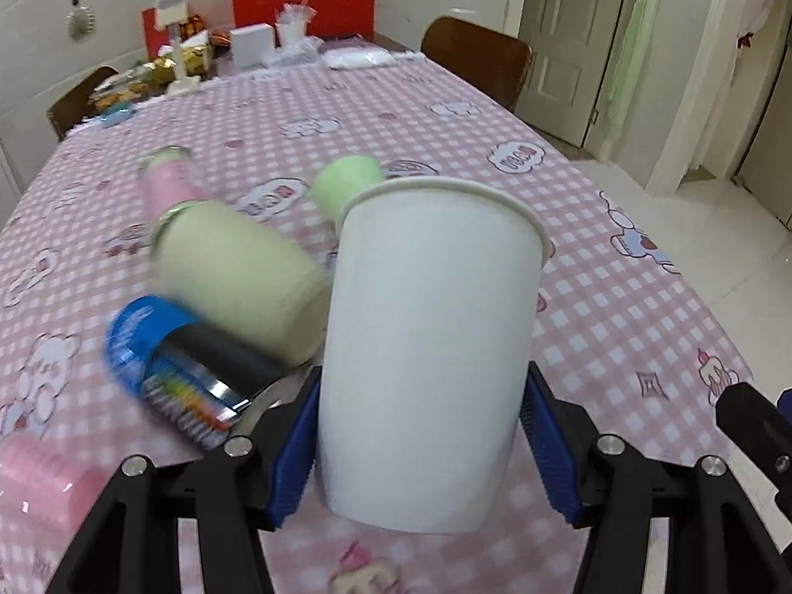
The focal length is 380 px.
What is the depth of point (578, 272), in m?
0.304
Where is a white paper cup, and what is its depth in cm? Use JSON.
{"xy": [433, 307], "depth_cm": 8.7}
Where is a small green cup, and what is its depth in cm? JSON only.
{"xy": [352, 175], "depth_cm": 27.8}
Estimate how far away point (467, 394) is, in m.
0.084
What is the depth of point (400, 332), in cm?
8.7
